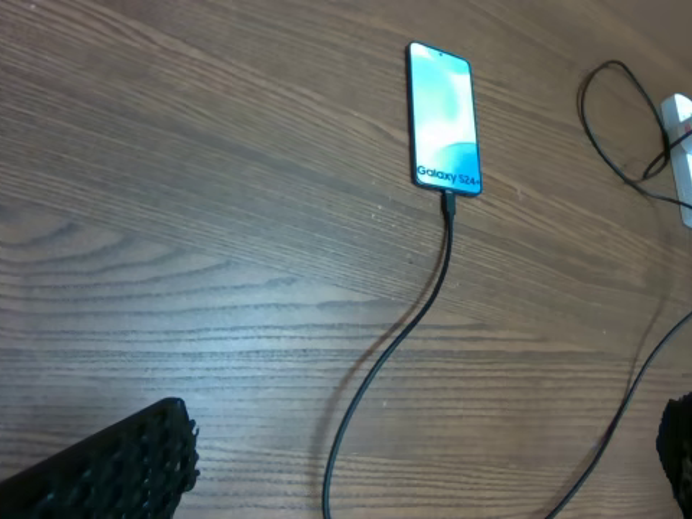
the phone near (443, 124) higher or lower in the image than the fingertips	Higher
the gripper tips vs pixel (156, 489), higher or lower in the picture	Higher
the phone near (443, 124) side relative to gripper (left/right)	Right
